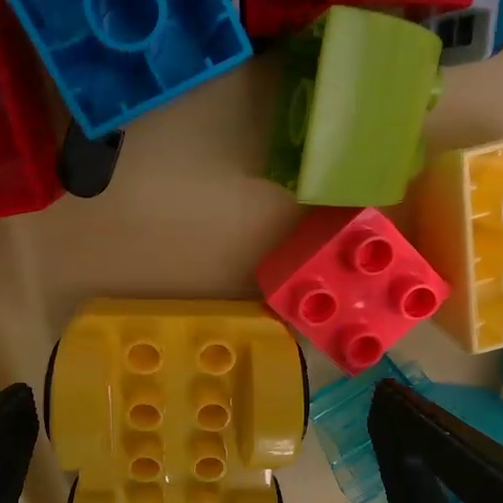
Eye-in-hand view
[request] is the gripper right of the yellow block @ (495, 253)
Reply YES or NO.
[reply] NO
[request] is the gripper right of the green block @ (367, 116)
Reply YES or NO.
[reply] NO
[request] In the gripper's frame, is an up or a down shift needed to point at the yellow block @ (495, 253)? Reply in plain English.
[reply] To aim directly at the yellow block @ (495, 253), the end effector must shift, in its own frame, up.
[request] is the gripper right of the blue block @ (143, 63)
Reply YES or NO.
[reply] YES
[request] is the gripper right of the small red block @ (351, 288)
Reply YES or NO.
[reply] NO
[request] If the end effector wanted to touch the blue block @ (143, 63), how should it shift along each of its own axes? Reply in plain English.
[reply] In the end effector's own frame, reaching the blue block @ (143, 63) takes a move of 1.1 cm left, 7.1 cm up and 1.1 cm forward.
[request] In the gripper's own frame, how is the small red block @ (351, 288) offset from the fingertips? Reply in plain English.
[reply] In the end effector's own frame, reaching the small red block @ (351, 288) takes a move of 3.4 cm right, 2.4 cm up and 1.1 cm forward.
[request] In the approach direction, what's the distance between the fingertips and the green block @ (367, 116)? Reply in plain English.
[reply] Projected onto the approach axis, the distance from the fingertips to the green block @ (367, 116) comes to 1.1 cm.
